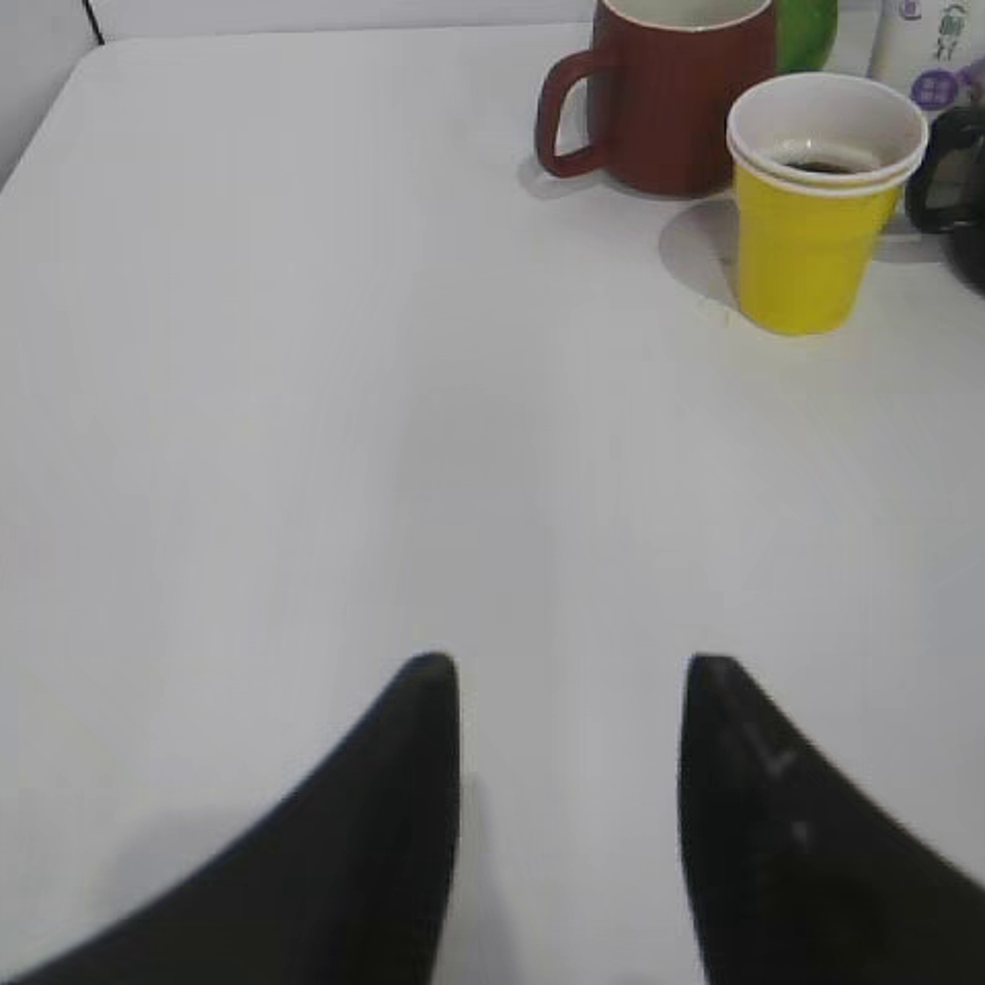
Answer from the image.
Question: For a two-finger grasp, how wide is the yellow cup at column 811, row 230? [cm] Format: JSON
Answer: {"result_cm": 5.6}

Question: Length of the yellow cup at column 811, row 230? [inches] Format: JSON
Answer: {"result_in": 3.8}

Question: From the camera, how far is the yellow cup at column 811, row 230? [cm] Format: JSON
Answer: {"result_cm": 37.1}

